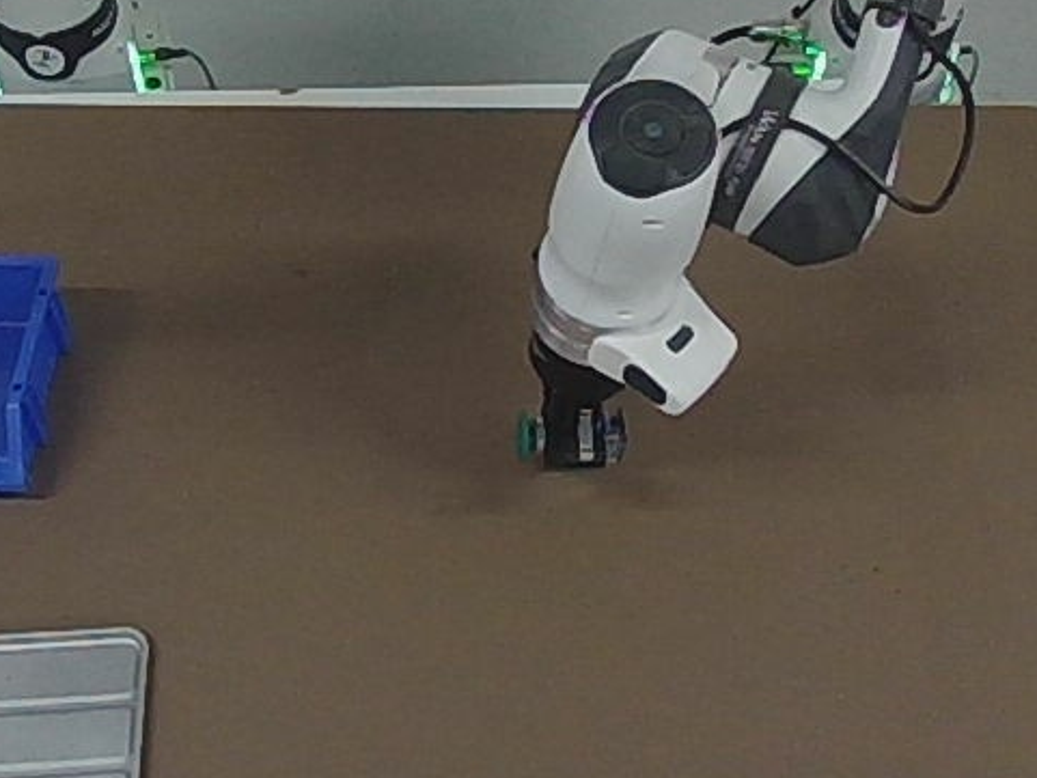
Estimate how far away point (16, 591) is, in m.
0.95
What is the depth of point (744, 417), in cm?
104.8
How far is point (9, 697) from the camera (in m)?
0.90
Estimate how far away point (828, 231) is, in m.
0.76
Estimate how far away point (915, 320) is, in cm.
110.3
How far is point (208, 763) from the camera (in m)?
0.88
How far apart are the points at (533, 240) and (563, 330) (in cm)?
35.8
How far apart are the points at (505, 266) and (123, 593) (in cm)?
41.6
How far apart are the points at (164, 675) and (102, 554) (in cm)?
10.9
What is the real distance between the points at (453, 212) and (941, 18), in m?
0.51
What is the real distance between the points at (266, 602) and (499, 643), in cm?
16.9
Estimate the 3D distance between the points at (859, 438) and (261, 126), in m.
0.60
